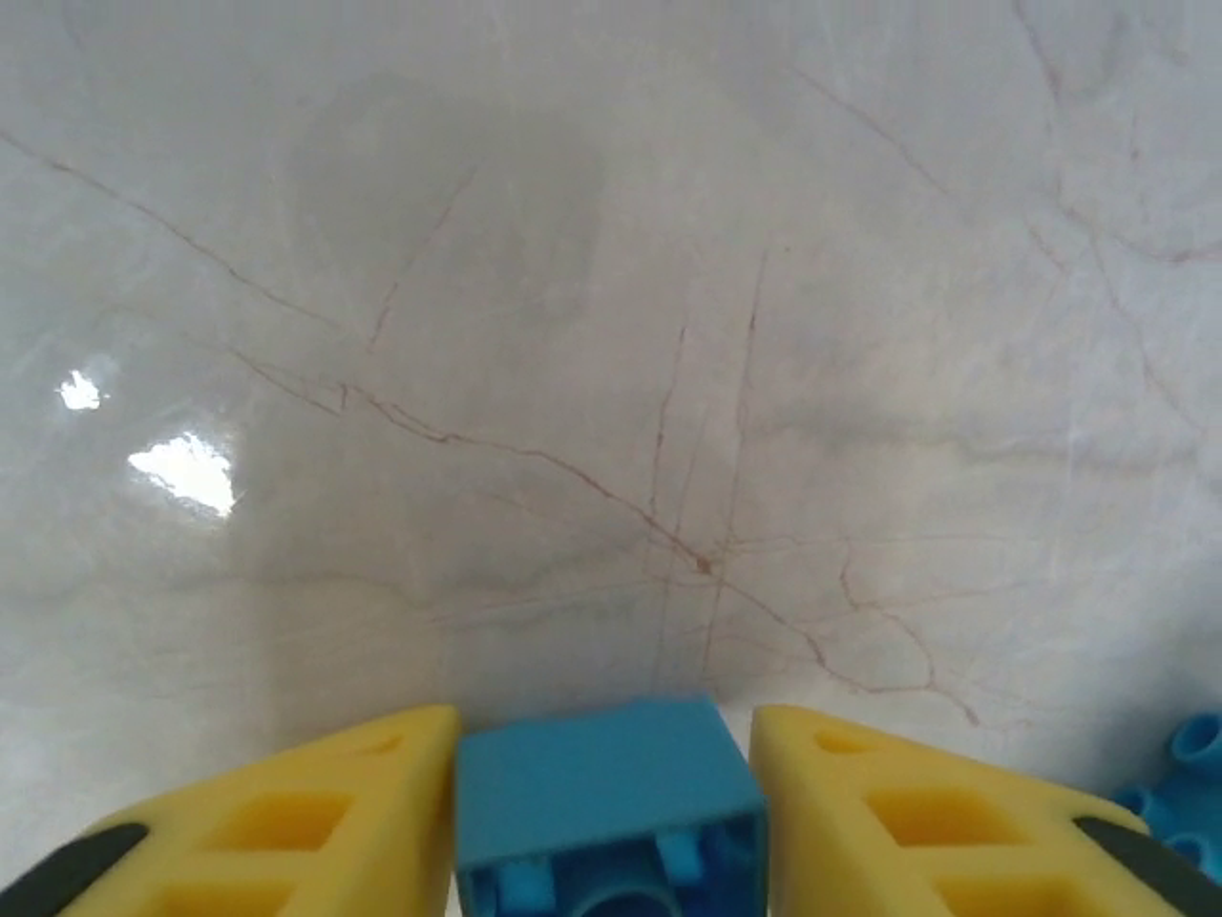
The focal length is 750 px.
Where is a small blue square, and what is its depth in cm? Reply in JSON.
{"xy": [625, 810], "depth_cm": 7.5}
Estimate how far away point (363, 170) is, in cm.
7.3
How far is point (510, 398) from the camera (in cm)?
8.2
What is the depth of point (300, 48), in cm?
6.9
